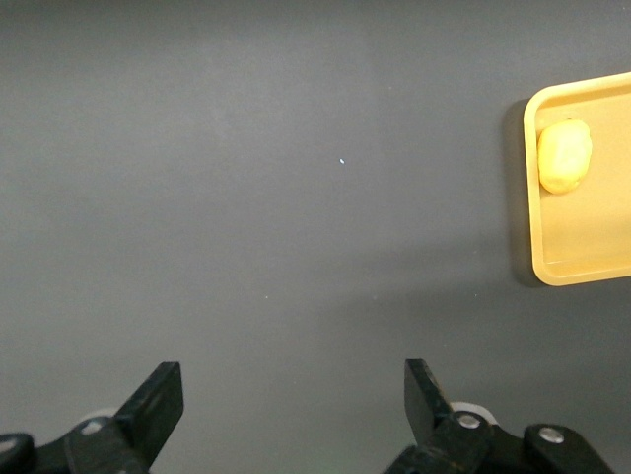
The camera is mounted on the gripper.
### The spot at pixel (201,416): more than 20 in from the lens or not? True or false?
True.

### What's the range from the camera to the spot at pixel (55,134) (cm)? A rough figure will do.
54 cm.

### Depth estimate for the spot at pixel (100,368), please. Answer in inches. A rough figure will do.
24 in.

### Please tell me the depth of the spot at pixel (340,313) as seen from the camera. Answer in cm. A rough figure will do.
57 cm.

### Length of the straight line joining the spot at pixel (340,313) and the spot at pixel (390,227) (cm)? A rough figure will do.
15 cm.

